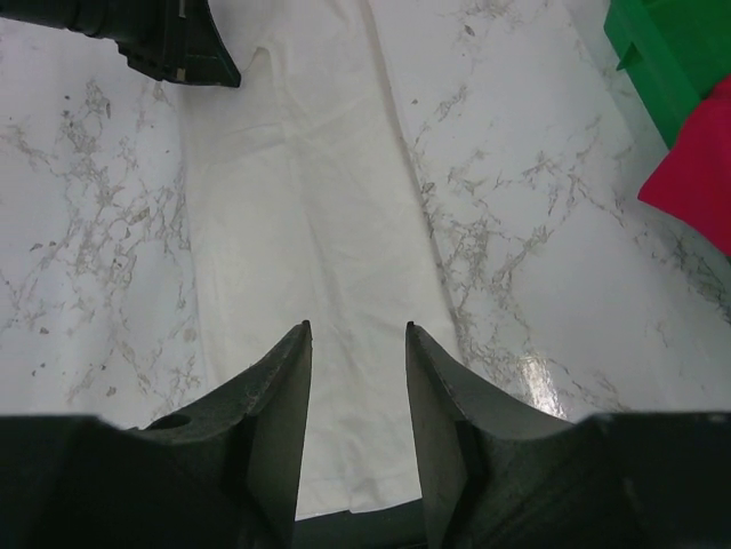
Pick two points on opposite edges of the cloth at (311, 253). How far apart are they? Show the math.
Real size ≈ 21.1 cm
Opposite edges: (196, 266), (428, 240)
Size in pixels = sqrt((428 - 196)^2 + (266 - 240)^2) = 233 px
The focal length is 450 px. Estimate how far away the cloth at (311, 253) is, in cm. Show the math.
Distance = focal length * real size / size in pixels = 450 * 21.1 / 233 = 40.8 cm
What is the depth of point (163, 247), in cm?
42.4
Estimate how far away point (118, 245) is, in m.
0.44
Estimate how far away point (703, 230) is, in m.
0.27
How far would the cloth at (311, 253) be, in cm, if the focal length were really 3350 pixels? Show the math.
Distance = focal length * real size / size in pixels = 3350 * 21.1 / 233 = 303.4 cm
